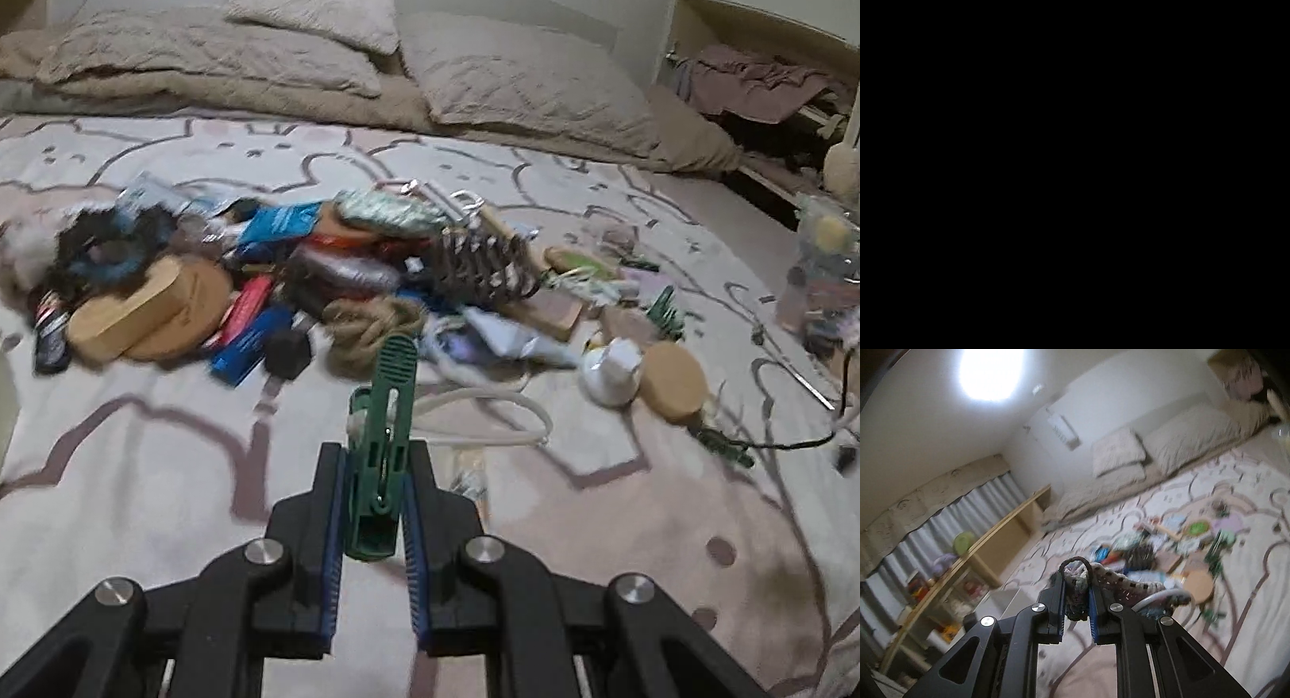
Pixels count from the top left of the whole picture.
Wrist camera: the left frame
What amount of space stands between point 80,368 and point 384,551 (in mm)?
256

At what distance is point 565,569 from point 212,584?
0.689ft

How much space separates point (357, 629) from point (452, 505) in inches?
5.03

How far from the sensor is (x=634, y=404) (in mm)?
363

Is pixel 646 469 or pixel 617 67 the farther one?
pixel 617 67

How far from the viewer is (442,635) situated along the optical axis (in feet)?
0.213

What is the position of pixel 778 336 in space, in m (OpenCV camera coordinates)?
(0.486, -0.011, 0.551)

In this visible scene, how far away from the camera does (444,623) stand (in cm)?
6.6

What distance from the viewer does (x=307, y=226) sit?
40.8cm

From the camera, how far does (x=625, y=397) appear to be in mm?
355

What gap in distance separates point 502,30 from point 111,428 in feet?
4.037

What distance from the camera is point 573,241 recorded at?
61.8cm

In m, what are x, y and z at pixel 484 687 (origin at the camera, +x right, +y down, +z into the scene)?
(0.027, 0.142, 0.169)

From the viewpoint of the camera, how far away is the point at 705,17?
1.282 m

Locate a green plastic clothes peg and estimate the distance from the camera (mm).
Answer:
(382, 425), 108 mm

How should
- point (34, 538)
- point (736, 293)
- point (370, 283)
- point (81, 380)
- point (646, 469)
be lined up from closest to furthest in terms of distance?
point (34, 538), point (81, 380), point (646, 469), point (370, 283), point (736, 293)

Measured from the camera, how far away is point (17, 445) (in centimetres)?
18.6

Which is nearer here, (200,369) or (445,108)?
(200,369)
